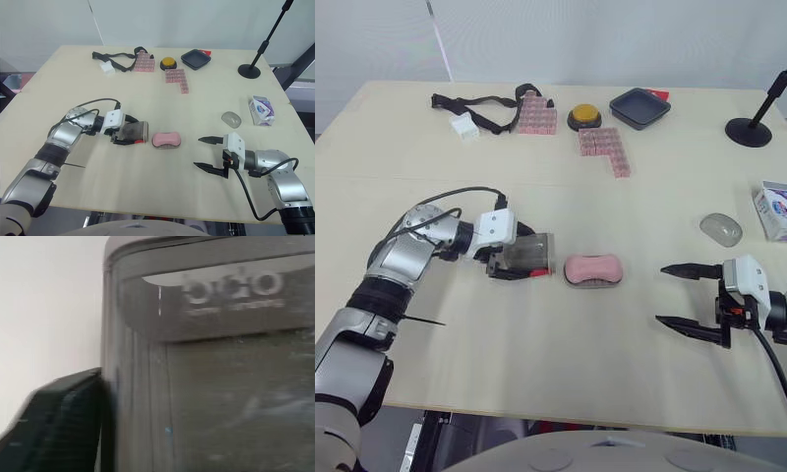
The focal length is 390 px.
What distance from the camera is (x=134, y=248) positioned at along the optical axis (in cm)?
9.8

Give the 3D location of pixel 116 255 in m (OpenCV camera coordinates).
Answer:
(-0.010, -0.024, 0.100)

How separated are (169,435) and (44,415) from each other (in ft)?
0.084

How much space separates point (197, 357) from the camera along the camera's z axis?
88 mm

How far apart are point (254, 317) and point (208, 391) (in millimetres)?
19

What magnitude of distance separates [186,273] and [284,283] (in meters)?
0.023

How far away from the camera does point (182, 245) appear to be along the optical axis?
9.4 centimetres

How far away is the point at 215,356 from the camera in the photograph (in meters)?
0.087

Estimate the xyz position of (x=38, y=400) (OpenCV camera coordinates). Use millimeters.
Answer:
(-24, 9, 83)

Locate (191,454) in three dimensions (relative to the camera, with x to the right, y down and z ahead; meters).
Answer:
(0.007, 0.021, 0.082)

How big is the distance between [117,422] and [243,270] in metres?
0.045

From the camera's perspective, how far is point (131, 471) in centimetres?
8.4

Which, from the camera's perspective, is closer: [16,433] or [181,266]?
[16,433]

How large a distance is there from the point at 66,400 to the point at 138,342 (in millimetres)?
21

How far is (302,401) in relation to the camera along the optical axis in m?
0.078

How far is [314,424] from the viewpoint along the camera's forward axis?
0.076m

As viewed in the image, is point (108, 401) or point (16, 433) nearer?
point (16, 433)

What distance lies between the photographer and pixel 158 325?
9.2 cm

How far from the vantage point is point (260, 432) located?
3.11 inches
